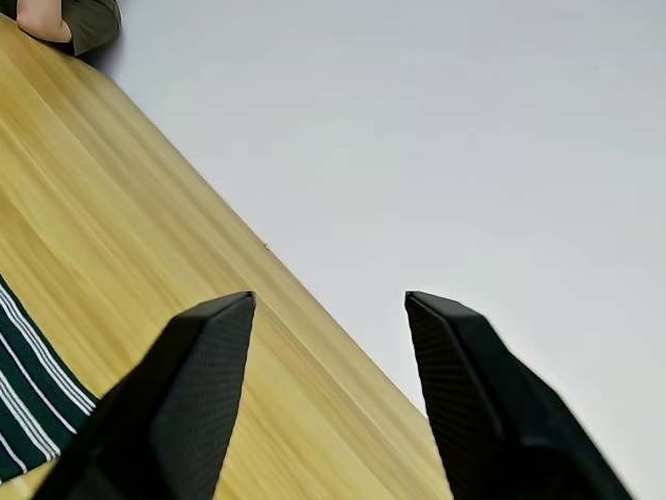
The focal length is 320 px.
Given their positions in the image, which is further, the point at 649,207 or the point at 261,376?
the point at 649,207

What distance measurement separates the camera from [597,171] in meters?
0.600

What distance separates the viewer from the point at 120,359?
298mm

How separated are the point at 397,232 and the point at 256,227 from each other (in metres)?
0.366

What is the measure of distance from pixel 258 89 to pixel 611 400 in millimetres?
1014

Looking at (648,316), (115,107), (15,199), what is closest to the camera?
(15,199)

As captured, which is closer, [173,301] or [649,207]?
[173,301]

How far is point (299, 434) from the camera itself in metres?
0.391

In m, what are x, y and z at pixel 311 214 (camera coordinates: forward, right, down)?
(0.791, -0.053, -0.086)

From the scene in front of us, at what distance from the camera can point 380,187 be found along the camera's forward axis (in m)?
0.734

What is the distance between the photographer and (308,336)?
61.4 centimetres

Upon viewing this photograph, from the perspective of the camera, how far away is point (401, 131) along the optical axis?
0.715 metres

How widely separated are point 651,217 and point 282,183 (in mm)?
748

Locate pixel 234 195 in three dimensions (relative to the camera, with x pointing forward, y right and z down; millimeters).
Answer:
(858, -261, -143)

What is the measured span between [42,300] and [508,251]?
0.717m

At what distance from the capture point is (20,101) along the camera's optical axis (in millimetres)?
512

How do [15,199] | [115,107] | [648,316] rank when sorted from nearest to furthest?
[15,199] → [648,316] → [115,107]

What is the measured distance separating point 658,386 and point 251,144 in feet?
3.271

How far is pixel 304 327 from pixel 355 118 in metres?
0.483

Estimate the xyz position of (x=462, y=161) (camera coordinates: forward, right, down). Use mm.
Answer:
(676, 269, -183)

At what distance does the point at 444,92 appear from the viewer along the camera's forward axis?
68.6 centimetres

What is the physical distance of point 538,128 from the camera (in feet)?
2.079

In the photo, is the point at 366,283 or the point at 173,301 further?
the point at 366,283
